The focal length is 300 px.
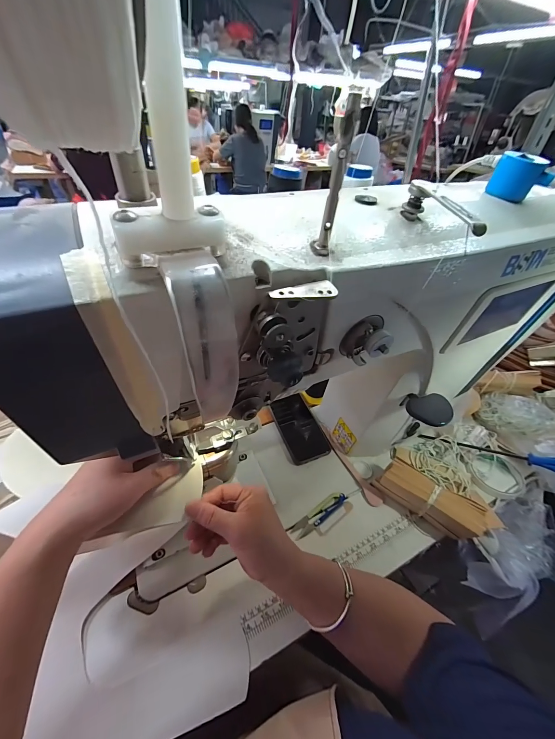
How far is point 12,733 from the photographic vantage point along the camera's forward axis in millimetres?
214

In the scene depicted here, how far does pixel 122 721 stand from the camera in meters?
0.306

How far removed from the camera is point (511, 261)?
24.4 cm

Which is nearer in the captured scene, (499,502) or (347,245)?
(347,245)

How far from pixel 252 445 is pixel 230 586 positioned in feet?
0.671

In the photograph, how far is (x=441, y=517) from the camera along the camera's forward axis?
434 millimetres

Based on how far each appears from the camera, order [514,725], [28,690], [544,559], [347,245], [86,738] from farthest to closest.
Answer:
1. [514,725]
2. [544,559]
3. [86,738]
4. [28,690]
5. [347,245]

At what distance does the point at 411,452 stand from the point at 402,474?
8.8cm

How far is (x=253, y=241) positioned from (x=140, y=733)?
479 mm

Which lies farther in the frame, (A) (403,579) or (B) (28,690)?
(A) (403,579)

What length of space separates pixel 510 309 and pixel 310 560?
333mm

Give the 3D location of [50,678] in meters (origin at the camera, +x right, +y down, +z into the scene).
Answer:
(-0.241, 0.329, 0.314)

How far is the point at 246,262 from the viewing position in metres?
0.158

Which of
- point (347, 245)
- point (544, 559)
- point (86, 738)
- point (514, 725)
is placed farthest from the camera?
point (514, 725)

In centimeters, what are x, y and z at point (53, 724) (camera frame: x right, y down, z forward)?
(-22.1, 35.1, 29.2)

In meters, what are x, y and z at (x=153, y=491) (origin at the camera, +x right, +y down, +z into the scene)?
(-0.126, 0.124, 0.299)

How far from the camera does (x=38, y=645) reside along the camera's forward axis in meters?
0.238

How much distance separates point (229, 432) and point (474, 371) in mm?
370

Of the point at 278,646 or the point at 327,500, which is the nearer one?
the point at 278,646

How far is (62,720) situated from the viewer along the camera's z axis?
0.970ft

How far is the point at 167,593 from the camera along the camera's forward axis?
383 millimetres

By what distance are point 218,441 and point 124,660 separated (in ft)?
0.911

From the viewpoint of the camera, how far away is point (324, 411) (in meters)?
0.570
